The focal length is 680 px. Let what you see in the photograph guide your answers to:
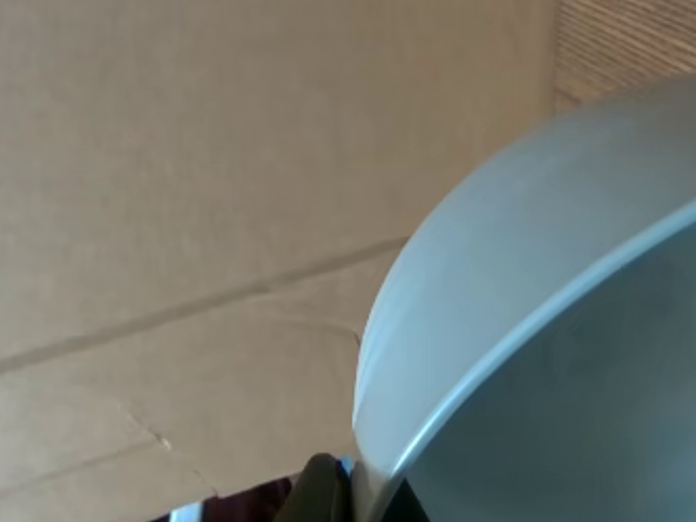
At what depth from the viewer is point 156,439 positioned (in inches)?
14.74

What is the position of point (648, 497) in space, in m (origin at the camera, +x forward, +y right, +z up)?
(0.138, 0.061, -0.048)

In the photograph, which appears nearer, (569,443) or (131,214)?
(569,443)

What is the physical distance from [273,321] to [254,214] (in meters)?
0.066

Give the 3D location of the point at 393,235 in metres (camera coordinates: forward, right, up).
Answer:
(0.355, 0.024, 0.013)

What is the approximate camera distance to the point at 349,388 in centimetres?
40.5

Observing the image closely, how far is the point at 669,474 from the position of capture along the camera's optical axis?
0.455 ft

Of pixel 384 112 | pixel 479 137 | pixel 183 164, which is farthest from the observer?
pixel 479 137

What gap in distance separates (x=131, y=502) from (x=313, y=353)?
137mm

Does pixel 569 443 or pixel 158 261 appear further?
pixel 158 261

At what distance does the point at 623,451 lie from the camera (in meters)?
0.136

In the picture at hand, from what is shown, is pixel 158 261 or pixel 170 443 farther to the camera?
pixel 170 443

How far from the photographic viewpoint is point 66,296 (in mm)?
308

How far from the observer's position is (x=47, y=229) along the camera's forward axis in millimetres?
288

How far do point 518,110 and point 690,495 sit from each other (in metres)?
0.234

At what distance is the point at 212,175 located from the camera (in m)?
0.301

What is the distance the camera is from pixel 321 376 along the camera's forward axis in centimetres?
39.1

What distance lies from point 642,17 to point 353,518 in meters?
0.250

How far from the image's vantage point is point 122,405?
1.160ft

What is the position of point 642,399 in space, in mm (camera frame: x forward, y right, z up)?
(134, 58, -27)

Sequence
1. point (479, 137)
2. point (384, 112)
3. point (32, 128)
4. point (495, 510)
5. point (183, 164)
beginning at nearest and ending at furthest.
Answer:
1. point (495, 510)
2. point (32, 128)
3. point (183, 164)
4. point (384, 112)
5. point (479, 137)

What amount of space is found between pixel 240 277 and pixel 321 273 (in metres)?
0.043

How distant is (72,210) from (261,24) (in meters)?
0.111
